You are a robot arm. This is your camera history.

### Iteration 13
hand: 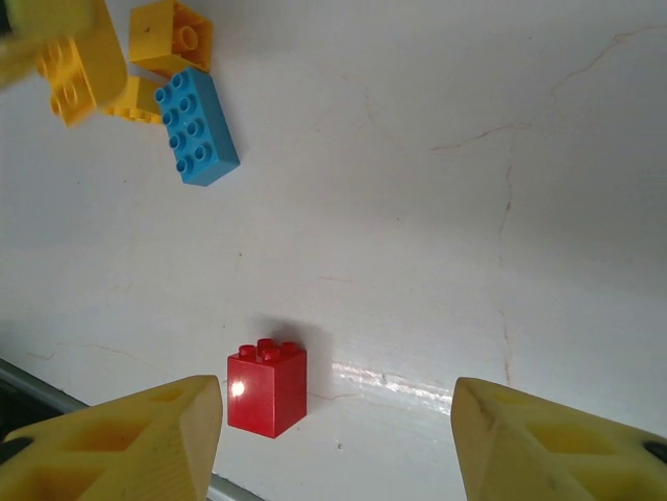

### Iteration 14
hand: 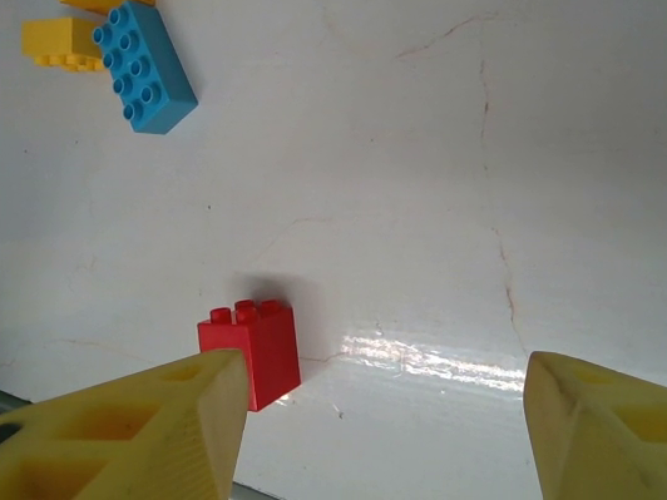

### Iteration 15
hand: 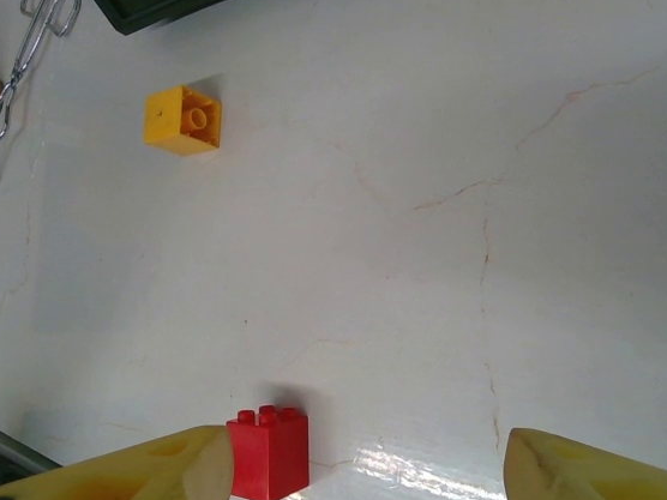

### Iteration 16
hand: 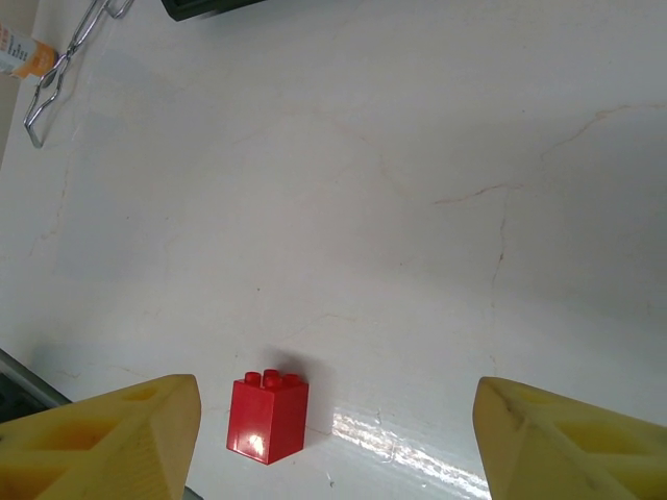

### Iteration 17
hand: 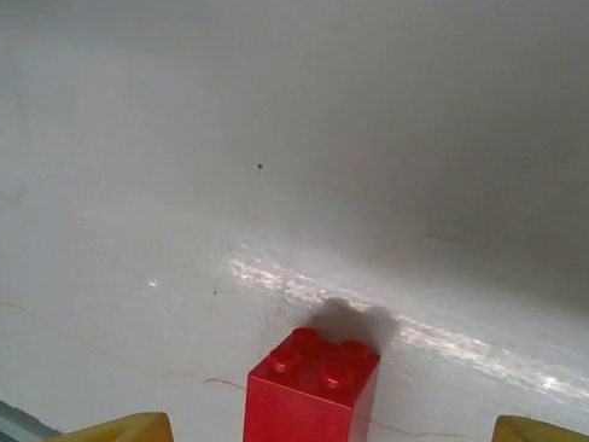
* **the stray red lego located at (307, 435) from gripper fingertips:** 4.1 centimeters.
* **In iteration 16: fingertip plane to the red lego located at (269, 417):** 8.5 centimeters.
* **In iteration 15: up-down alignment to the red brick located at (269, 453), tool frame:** 11.0 centimeters down.
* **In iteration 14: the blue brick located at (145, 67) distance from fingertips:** 21.9 centimeters.
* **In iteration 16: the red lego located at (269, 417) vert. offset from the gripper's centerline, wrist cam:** 10.6 centimeters down.
